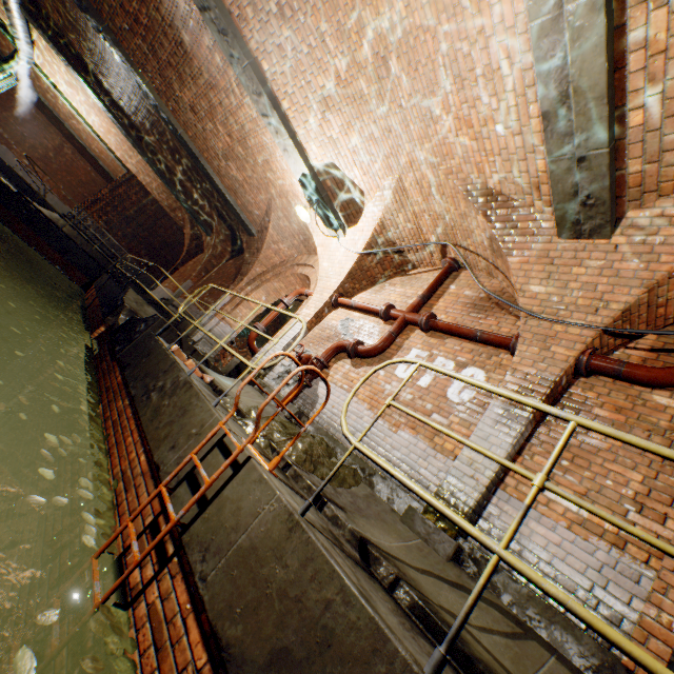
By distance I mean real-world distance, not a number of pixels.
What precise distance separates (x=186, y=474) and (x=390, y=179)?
5.67 meters

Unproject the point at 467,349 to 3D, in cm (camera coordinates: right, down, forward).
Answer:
(201, 19, 521)

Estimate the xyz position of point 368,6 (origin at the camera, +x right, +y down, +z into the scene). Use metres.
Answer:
(0.39, -4.19, 4.27)

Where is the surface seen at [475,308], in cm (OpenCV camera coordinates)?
(235, -49, 572)

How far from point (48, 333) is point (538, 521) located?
1504cm

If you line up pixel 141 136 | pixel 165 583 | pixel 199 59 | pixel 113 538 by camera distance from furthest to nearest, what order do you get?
pixel 141 136
pixel 199 59
pixel 113 538
pixel 165 583

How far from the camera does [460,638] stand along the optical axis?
6.51 feet

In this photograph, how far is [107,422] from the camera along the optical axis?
4.38m

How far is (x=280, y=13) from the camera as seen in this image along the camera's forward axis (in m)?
5.02

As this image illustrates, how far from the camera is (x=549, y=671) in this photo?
2.35m

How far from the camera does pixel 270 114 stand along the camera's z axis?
6.33m

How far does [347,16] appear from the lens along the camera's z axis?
4.54m

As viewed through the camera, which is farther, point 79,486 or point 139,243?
point 139,243

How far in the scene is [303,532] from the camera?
75.4 inches

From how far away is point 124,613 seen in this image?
219 centimetres

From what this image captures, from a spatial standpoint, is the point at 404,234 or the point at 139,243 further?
the point at 139,243

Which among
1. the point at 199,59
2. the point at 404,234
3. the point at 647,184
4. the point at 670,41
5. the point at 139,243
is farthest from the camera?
the point at 139,243

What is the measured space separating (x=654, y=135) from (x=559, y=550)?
397 centimetres

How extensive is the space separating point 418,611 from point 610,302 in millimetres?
3824

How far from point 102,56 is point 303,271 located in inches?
359

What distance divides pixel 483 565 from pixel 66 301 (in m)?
18.3

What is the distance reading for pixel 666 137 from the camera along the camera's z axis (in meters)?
3.13
